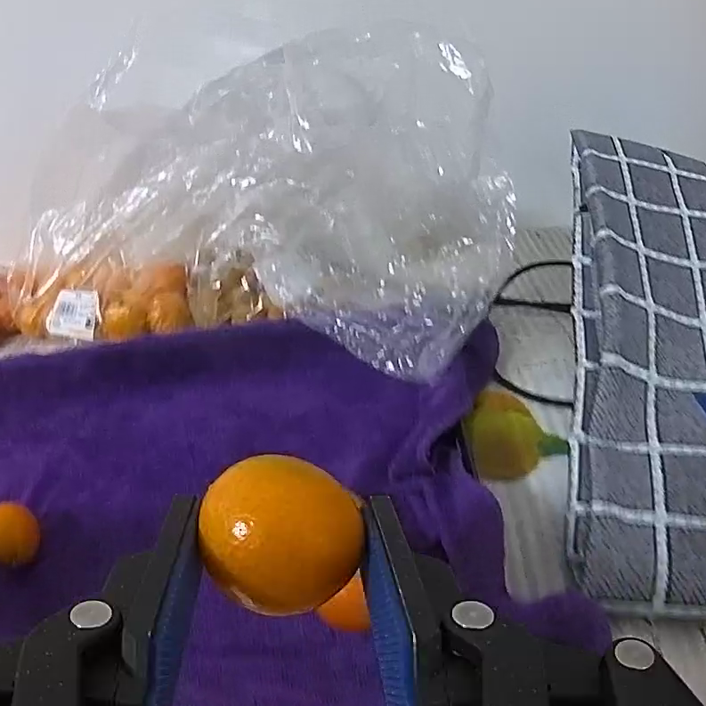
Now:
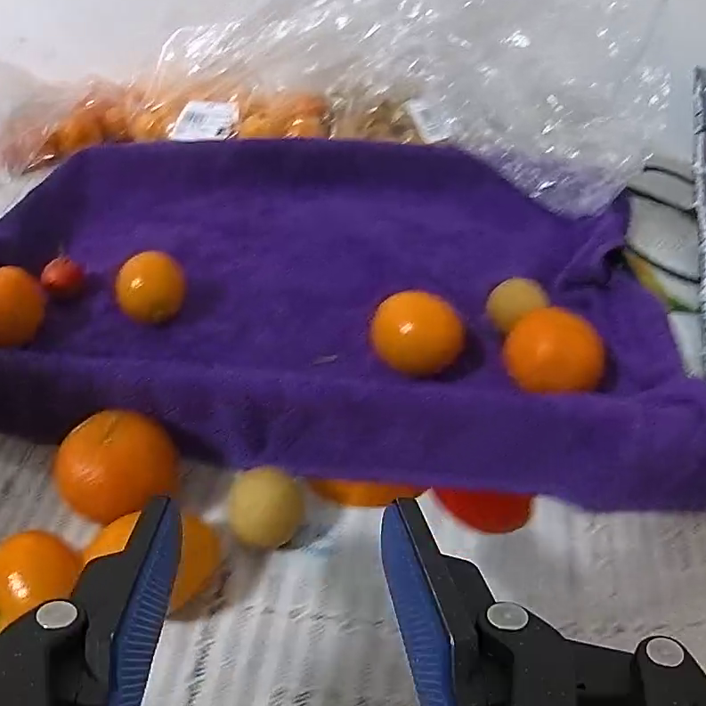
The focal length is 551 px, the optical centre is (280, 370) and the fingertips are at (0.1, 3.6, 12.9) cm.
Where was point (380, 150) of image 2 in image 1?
[223, 335]
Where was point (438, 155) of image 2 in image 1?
[279, 330]
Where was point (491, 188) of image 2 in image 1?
[335, 357]
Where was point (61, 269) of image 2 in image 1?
out of view
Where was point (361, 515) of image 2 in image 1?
out of view
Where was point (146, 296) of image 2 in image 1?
[4, 545]
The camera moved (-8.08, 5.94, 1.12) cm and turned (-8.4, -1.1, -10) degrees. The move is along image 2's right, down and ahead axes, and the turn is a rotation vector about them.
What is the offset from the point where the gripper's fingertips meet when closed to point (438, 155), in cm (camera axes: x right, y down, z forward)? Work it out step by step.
Match in image 1: (279, 330)
Lens distortion: too large to triangulate
Depth ≈ 30.0 cm
Right of the camera ≈ 9.4 cm
Down from the camera ≈ -12.8 cm
Offset = (right, down, depth) − fingertips = (9.4, -12.8, 30.0) − (0.1, 3.6, 12.9) = (9.3, -16.4, 17.1) cm
Between the fingers? no
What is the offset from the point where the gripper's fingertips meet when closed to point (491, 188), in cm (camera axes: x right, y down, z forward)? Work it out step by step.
Match in image 1: (335, 357)
Lens distortion: too large to triangulate
Depth ≈ 28.8 cm
Right of the camera ≈ 12.2 cm
Down from the camera ≈ -10.5 cm
Offset = (right, down, depth) − fingertips = (12.2, -10.5, 28.8) − (0.1, 3.6, 12.9) = (12.1, -14.1, 15.9) cm
Between the fingers? no
